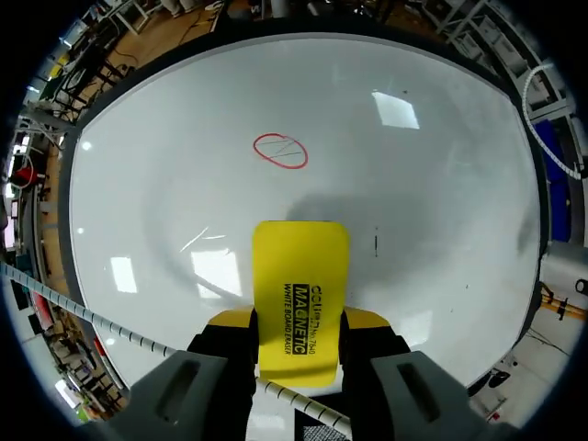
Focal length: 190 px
Depth-wise, the spot at 277,189 exceeds the yellow eraser @ 300,294 by two inches.
The camera depth at the spot at 178,242 is six inches.
From the look of it, the spot at 355,133 is six inches from the camera.
